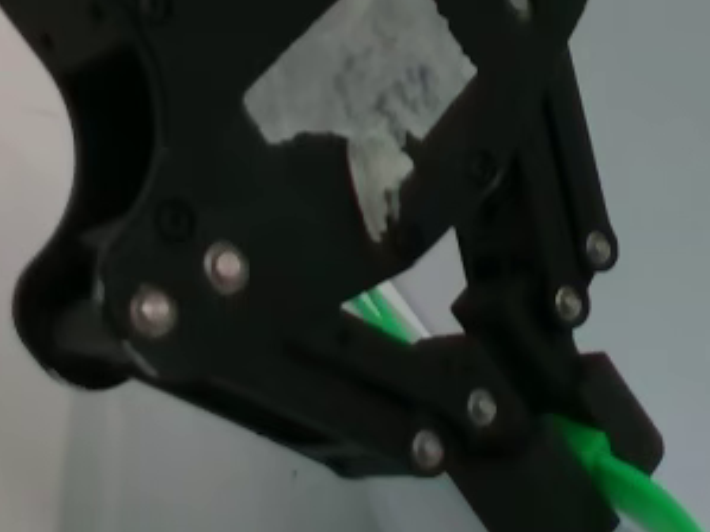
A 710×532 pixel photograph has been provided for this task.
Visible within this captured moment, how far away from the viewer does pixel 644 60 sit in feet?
1.68

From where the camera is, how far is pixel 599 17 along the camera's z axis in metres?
0.53

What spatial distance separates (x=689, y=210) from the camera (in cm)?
49.7

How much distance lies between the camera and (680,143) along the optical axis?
50.0 centimetres

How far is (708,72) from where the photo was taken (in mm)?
492
